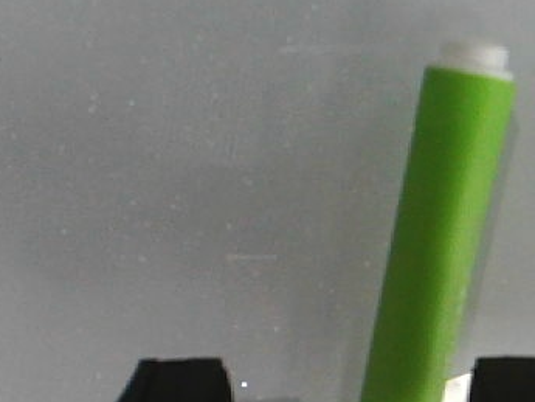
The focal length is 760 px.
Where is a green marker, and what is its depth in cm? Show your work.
Position in the image: (465, 98)
Endpoints: (377, 316), (456, 333)
Size in pixels = √((456 − 377)² + (333 − 316)²) = 81 px
Physical size ≈ 1.4 cm
Distance = focal length × physical size / size in pixels = 760 × 1.4 / 81 = 13.1 cm
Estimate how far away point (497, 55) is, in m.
0.139
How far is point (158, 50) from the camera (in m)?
0.143
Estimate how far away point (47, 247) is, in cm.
15.0
